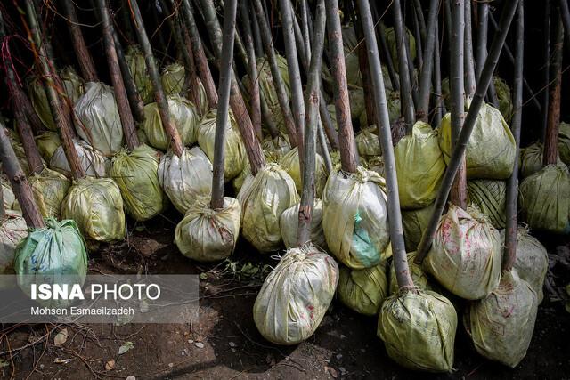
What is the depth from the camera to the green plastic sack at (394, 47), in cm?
359.8
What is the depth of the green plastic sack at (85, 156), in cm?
308.8
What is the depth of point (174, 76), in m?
3.354
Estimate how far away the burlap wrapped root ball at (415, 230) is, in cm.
268.8
